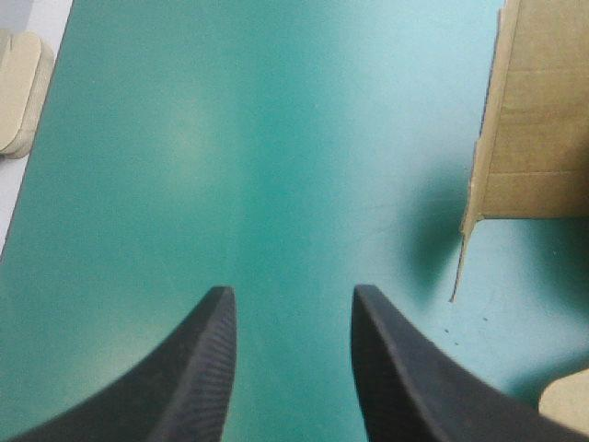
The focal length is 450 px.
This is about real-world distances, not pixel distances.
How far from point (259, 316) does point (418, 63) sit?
0.886 ft

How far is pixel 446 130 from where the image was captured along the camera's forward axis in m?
0.400

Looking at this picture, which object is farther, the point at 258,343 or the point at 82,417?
the point at 258,343

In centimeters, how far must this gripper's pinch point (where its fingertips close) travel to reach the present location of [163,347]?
4.2

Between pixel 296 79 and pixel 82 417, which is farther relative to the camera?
pixel 296 79

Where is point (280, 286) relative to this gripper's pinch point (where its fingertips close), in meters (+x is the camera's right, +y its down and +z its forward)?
(-0.010, 0.040, 0.248)

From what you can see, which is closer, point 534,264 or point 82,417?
point 82,417

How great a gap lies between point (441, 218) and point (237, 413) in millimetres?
218

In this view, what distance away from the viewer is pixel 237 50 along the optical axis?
1.502 ft

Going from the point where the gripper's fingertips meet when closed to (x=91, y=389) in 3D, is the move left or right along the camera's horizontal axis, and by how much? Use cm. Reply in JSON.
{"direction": "left", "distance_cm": 15.6}

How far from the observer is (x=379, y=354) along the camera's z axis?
9.0 cm

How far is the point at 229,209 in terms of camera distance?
1.301ft

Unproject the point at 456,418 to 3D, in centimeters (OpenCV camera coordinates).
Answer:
(2.3, 3.0, 6.3)

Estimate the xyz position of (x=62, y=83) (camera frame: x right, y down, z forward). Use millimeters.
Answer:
(-231, -117, 465)

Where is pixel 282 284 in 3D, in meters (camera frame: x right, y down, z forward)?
(-0.006, 0.070, 0.368)

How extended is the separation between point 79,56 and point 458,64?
378 mm

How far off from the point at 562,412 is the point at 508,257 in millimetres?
110

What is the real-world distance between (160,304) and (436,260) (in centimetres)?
22.5

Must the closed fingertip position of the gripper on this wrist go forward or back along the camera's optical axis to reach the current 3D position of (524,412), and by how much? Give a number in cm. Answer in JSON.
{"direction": "back", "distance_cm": 5.5}

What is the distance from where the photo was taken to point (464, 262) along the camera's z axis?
0.357 meters

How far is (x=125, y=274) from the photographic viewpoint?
0.386m

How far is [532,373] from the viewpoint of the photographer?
0.325 m

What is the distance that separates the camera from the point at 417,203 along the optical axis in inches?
14.91

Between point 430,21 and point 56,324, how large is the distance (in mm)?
431

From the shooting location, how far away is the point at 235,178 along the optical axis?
0.407m
